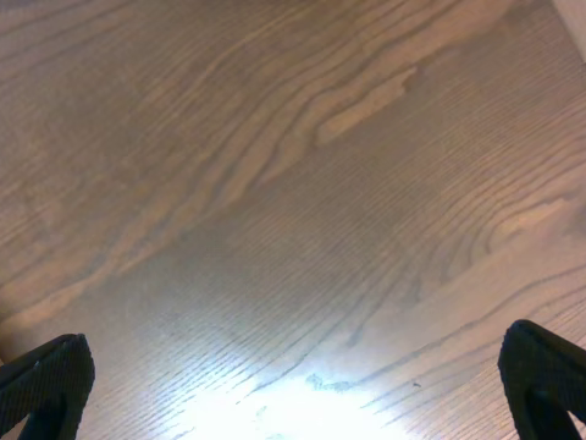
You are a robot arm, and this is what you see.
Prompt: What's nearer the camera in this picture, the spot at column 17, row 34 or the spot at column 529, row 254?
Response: spot at column 17, row 34

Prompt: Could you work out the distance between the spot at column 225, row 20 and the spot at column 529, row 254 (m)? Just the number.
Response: 0.373

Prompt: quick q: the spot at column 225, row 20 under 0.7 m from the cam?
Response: Yes

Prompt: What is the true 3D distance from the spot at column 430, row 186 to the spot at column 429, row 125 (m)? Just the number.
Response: 0.059

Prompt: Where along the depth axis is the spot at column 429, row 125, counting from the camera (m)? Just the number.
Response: 0.386

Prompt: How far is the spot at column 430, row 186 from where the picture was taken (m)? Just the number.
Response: 0.388

